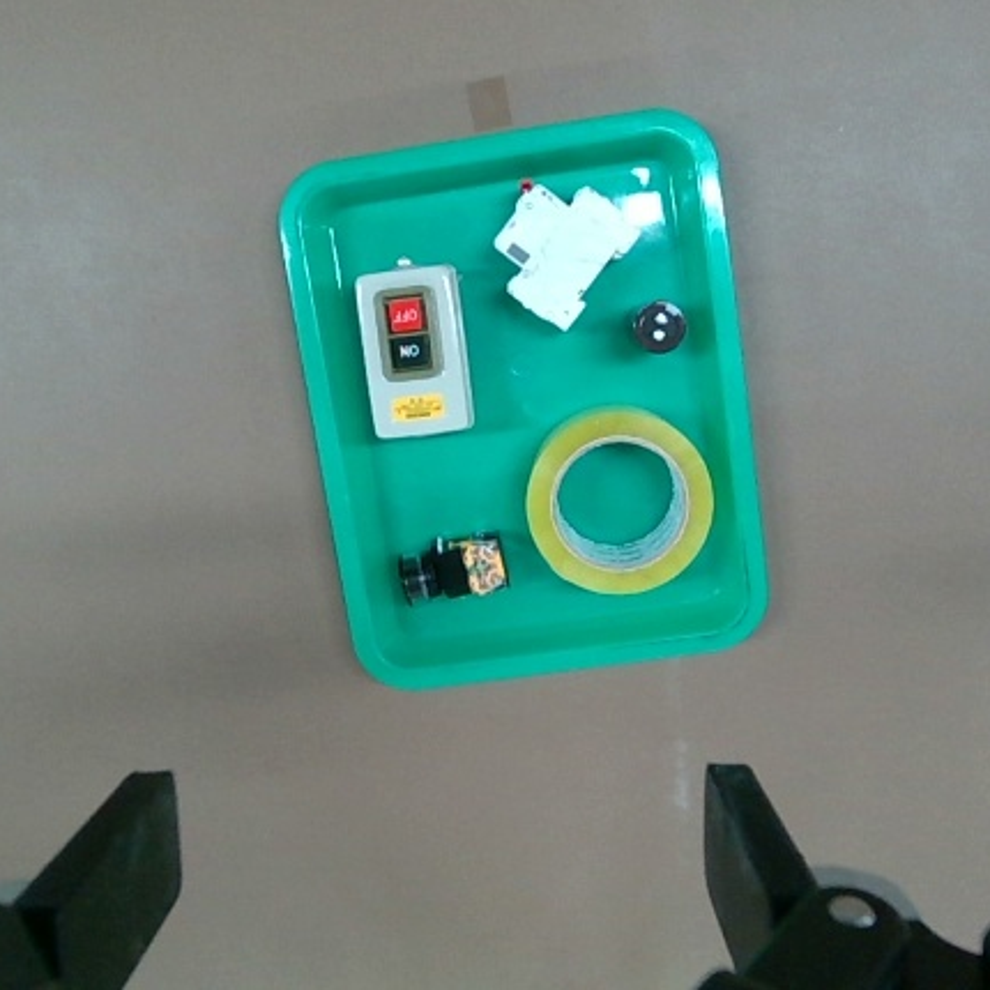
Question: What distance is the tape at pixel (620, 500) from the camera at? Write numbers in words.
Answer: Fifty-eight centimetres

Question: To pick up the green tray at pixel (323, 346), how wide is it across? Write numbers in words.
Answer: Twenty-six centimetres

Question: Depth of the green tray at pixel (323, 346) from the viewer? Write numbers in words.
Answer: Fifty-four centimetres

